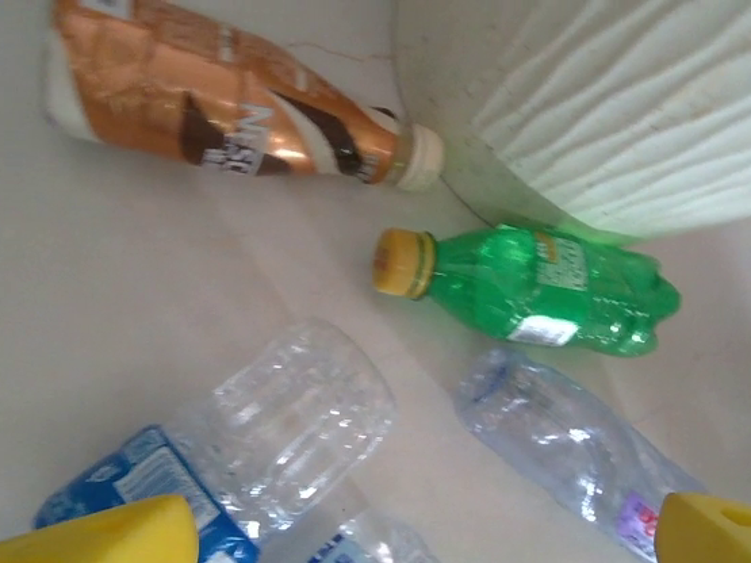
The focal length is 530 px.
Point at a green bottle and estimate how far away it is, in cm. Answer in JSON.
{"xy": [525, 284], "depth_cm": 24.1}
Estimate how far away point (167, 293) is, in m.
0.229
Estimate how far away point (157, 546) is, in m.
0.083
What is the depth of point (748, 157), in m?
0.181
